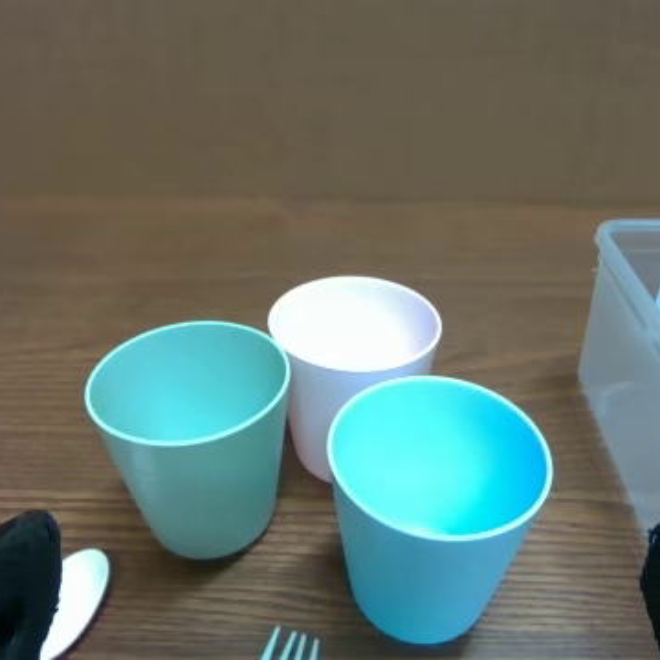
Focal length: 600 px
### Hit the teal cup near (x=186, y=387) sideways toward the farthest side edge of the frame. Which way is that, right or left?
A) left B) right
B)

### Quick one, camera's view: which side of the teal cup is closer to the gripper, right or left?
A) left B) right
B)

